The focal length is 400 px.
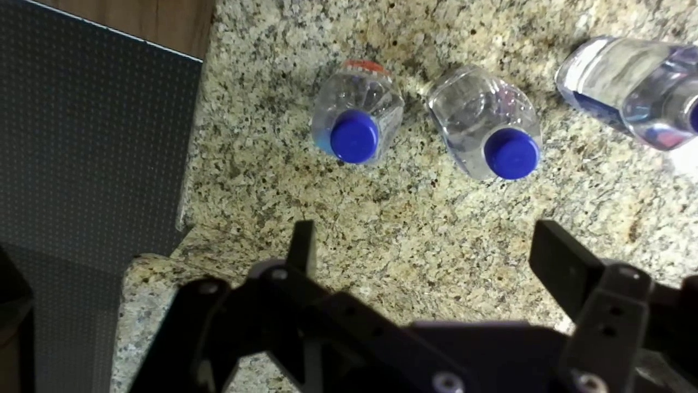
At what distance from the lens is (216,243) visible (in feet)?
1.52

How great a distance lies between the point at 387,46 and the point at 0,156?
1635mm

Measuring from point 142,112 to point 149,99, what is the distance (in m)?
0.06

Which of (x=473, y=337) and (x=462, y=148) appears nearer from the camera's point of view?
(x=473, y=337)

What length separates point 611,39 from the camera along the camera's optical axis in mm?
347

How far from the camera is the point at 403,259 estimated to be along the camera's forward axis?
493 millimetres

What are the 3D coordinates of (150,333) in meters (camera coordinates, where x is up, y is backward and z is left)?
(-0.138, -0.408, 0.205)

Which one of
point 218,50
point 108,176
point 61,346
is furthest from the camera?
point 61,346

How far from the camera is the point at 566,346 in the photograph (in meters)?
0.08

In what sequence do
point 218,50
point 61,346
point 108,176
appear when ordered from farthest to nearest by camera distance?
point 61,346 → point 108,176 → point 218,50

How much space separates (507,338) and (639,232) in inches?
18.69

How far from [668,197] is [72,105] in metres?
1.58

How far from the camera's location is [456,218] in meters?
0.47

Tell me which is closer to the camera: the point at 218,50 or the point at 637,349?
the point at 637,349

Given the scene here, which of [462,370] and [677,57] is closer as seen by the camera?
[462,370]

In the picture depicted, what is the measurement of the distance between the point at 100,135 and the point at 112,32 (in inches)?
13.64

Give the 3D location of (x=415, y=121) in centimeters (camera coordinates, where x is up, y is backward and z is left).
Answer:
(8.0, -42.2, -6.7)

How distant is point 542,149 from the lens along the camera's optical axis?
42.7 centimetres

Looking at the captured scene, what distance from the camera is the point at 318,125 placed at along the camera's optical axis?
0.29 m

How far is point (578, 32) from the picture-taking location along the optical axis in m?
0.38

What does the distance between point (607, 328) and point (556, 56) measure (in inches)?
14.68

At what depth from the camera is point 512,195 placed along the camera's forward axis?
45.1 centimetres

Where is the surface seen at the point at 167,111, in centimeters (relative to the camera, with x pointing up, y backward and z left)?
(28.5, -131.8, 60.6)
